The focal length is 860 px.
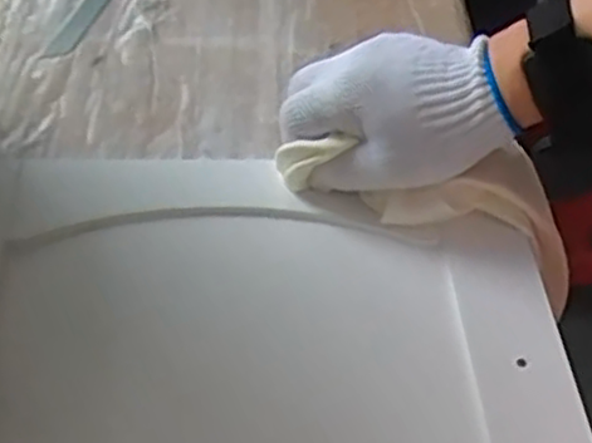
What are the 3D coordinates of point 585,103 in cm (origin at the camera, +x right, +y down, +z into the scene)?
(14.5, -5.9, 43.3)

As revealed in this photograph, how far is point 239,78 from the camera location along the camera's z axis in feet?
1.921

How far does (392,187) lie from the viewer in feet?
1.522

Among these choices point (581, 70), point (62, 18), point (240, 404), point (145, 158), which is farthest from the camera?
point (62, 18)

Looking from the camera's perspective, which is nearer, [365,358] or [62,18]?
[365,358]

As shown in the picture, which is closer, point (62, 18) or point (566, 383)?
point (566, 383)

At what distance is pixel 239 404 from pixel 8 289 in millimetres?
138

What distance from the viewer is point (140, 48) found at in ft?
1.969

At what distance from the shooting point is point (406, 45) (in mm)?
463

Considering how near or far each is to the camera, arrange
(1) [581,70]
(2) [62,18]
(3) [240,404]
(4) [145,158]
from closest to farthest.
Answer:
(1) [581,70]
(3) [240,404]
(4) [145,158]
(2) [62,18]

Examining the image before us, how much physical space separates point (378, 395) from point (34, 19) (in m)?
0.368

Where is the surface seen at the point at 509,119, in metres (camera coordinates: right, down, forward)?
(0.108, -0.051, 0.433)

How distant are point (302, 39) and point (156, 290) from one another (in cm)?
23.6

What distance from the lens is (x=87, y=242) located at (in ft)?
1.543

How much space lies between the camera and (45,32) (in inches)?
23.83

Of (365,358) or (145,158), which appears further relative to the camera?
(145,158)

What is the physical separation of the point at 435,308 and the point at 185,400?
14.4cm

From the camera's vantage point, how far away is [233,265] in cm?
48.4

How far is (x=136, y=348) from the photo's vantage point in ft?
1.534

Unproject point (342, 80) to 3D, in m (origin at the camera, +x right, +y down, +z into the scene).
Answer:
(0.024, -0.074, 0.453)

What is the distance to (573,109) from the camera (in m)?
0.434

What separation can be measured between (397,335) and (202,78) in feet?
0.750

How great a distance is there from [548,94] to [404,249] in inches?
4.53
